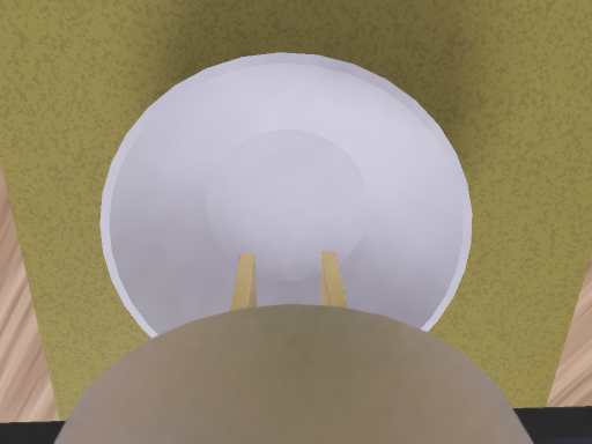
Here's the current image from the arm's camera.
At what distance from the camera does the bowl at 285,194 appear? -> 190 mm
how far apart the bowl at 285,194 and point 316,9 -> 70 mm
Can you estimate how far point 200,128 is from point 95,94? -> 46 mm
